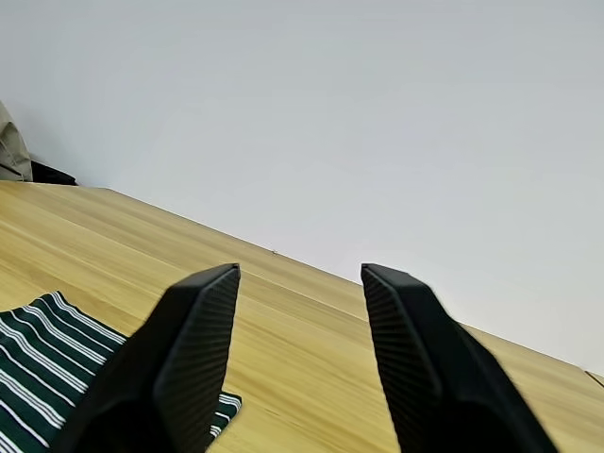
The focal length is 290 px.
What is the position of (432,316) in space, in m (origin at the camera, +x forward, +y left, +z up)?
(0.065, -0.029, -0.016)

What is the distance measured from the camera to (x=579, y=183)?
23.85 inches

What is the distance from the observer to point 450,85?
0.644 m

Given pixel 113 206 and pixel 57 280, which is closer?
pixel 57 280

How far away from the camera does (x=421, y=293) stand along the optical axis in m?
0.070

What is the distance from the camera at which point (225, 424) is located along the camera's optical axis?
0.920 ft

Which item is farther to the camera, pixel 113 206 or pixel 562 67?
pixel 113 206

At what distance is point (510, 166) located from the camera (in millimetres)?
640

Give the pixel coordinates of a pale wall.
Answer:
[330,112]

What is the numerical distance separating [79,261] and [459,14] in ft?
2.958

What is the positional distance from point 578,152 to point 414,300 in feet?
2.613

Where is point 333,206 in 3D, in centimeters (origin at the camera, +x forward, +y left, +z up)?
(77.3, -8.5, 10.7)

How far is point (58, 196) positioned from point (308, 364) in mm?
809

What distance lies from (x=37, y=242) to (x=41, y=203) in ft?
0.829

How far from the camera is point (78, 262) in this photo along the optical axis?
491mm

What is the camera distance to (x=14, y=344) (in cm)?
29.1

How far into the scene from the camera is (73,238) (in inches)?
22.45

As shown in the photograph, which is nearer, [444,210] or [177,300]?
[177,300]
